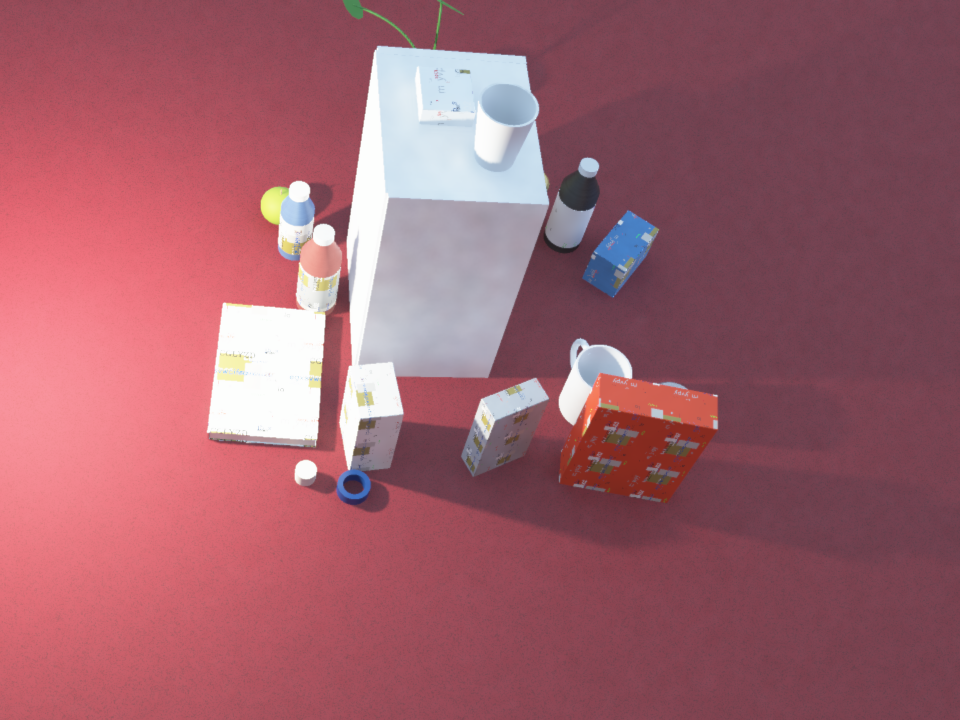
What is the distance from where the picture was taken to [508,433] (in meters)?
1.73

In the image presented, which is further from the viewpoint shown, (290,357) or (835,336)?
(835,336)

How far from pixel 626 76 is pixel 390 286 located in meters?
0.89

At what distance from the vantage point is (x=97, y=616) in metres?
1.59

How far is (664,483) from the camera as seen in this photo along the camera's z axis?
1.79 metres

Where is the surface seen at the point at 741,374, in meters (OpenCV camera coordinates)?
(0.428, 0.024, 1.995)

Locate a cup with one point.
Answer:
(500, 137)

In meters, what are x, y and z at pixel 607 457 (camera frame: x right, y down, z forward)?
(0.182, 0.139, 1.742)

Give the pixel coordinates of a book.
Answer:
(267, 376)

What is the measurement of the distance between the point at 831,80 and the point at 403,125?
1199 millimetres

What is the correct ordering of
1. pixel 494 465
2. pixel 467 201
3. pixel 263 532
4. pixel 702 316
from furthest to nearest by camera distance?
1. pixel 702 316
2. pixel 494 465
3. pixel 263 532
4. pixel 467 201

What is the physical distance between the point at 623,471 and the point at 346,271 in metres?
0.56

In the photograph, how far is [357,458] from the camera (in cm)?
173.4

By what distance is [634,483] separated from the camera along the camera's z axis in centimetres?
179.6

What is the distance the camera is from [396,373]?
1.86m

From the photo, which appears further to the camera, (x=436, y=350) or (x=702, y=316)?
(x=702, y=316)

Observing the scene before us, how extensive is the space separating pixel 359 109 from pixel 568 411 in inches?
27.30

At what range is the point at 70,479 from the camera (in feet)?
5.52

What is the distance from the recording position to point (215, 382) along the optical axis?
1.78 metres
